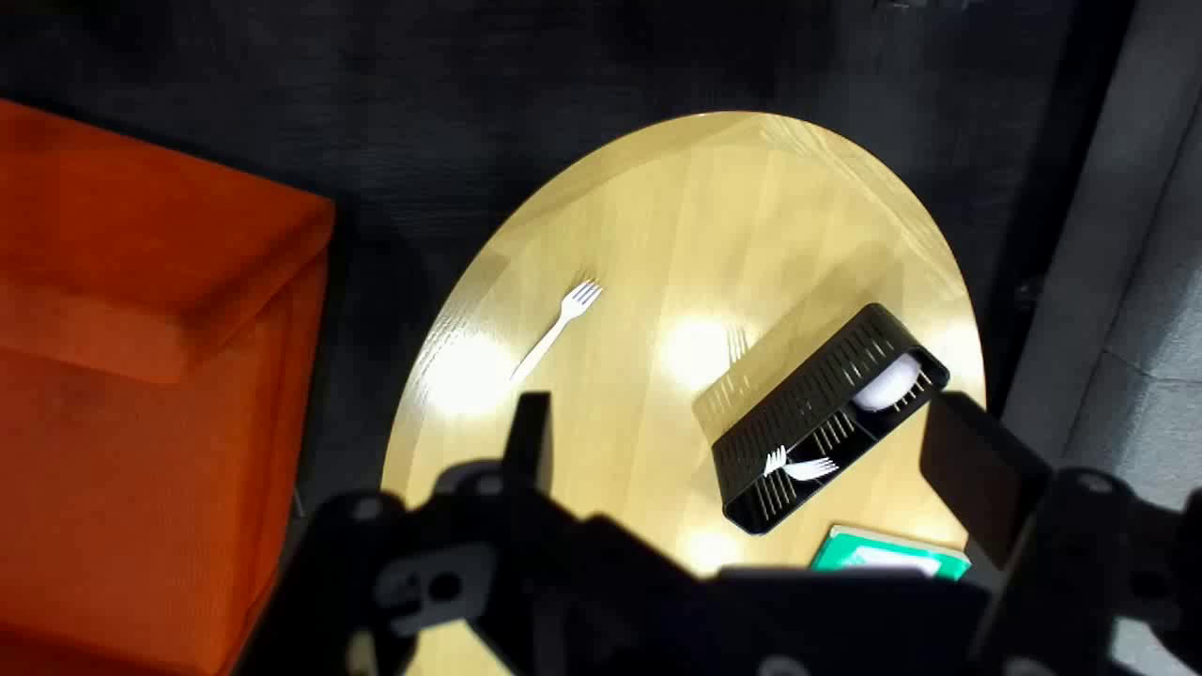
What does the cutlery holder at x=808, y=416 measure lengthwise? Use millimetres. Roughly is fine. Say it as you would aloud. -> two hundred sixty-three millimetres
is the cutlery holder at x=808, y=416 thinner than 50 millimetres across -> nope
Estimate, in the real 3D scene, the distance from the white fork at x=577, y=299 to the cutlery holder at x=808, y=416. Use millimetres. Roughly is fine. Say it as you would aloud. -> two hundred sixty-two millimetres
